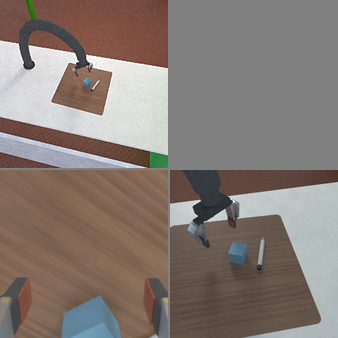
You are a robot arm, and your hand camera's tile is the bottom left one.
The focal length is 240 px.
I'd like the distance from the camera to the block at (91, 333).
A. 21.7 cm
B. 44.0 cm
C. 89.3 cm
A.

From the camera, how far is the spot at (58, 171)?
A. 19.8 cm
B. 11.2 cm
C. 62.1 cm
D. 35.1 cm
A.

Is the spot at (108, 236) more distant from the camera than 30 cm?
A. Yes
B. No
B.

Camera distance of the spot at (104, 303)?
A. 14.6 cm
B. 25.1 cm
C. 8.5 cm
B.

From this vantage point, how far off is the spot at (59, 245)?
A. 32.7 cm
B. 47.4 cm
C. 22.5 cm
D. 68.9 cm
C.

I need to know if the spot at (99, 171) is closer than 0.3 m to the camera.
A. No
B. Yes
B.

